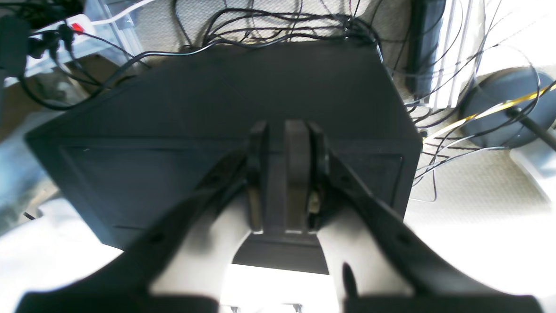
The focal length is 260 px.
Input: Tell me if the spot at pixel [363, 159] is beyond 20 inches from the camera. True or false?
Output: false
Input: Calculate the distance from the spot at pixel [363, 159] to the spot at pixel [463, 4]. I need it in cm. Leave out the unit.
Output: 49.9
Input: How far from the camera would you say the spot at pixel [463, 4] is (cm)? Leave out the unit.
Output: 50.1
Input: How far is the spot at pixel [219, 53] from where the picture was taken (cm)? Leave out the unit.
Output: 55.8
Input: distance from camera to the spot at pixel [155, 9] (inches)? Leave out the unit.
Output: 26.7
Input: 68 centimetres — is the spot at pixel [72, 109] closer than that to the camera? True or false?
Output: true
